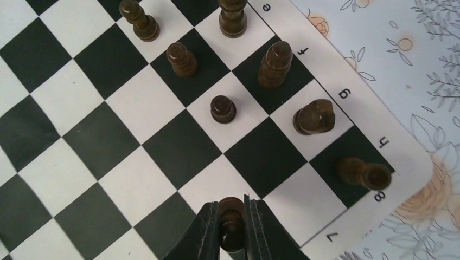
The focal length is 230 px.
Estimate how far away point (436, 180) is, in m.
0.14
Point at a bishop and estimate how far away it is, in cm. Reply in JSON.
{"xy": [275, 64], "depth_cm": 11.1}
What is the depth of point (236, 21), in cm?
13.4
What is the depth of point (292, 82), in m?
0.14
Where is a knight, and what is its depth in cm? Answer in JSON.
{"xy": [313, 116], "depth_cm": 11.3}
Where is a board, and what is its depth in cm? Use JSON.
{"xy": [163, 146], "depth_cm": 14.7}
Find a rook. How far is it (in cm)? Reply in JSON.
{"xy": [364, 173], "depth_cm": 11.3}
